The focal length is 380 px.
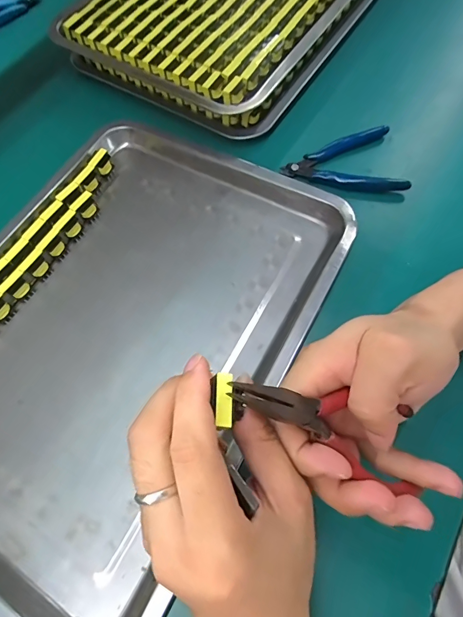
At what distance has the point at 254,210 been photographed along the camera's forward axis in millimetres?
366

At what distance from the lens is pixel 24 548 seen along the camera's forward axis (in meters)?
0.26

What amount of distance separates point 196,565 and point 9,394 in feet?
0.77

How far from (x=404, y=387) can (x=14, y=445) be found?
0.919 ft

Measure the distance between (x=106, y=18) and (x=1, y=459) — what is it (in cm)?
47.4

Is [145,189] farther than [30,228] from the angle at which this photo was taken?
Yes

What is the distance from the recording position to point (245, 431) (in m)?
0.18

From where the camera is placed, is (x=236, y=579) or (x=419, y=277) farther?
(x=419, y=277)

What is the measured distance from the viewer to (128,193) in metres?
0.38

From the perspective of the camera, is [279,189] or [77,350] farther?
[279,189]

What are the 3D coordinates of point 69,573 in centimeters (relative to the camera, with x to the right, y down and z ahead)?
(-10.8, 17.5, 25.7)

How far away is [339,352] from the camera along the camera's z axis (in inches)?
8.17

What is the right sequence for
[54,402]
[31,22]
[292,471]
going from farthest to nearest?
[31,22], [54,402], [292,471]

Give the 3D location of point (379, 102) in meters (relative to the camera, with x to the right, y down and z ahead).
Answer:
(0.290, -0.406, 0.731)

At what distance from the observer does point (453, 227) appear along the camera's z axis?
0.98 metres

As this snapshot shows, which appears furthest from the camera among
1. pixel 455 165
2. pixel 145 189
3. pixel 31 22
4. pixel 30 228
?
pixel 455 165

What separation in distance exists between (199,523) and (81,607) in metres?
0.17

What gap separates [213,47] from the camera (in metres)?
0.39

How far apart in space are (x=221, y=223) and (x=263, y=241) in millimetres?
46

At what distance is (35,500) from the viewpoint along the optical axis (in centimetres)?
27.7

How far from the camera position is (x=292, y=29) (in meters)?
0.39

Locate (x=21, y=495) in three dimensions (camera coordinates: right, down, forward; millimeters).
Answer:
(-154, 136, 277)

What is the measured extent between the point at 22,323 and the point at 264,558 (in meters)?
0.28
